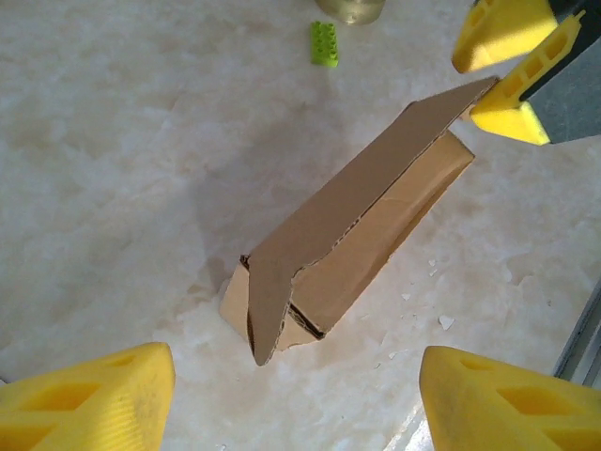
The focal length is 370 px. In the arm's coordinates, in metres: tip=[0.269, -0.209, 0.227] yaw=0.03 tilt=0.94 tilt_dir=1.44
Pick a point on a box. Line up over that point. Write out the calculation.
Box: pixel (401, 169)
Spot straight below the gripper: (237, 396)
Error right in the picture ≈ 0.054 m
Error up in the picture ≈ 0.086 m
Picture right, in the arm's axes = (cos(yaw), sin(yaw)) = (cos(0.03), sin(0.03)) = (1.000, 0.030)
Picture up, in the arm's axes = (-sin(yaw), cos(yaw)) = (-0.030, 1.000)
Move = error right × picture right + error up × picture up = 0.054 × (1.000, 0.030) + 0.086 × (-0.030, 1.000) = (0.051, 0.088) m
Target = tip + move = (0.269, -0.209) + (0.051, 0.088) = (0.320, -0.121) m
Distance to move = √(0.051² + 0.088²) = 0.102 m
Lined up before moving (within 0.02 m)? 0.102 ≥ 0.02, so no
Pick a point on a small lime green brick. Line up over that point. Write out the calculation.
Small lime green brick: pixel (324, 49)
Spot straight below the gripper: (237, 396)
Error right in the picture ≈ 0.073 m
Error up in the picture ≈ 0.379 m
Picture right, in the arm's axes = (cos(yaw), sin(yaw)) = (cos(0.03), sin(0.03)) = (1.000, 0.030)
Picture up, in the arm's axes = (-sin(yaw), cos(yaw)) = (-0.030, 1.000)
Move = error right × picture right + error up × picture up = 0.073 × (1.000, 0.030) + 0.379 × (-0.030, 1.000) = (0.062, 0.381) m
Target = tip + move = (0.269, -0.209) + (0.062, 0.381) = (0.331, 0.172) m
Distance to move = √(0.062² + 0.381²) = 0.386 m
Lined up before moving (within 0.02 m)? 0.386 ≥ 0.02, so no
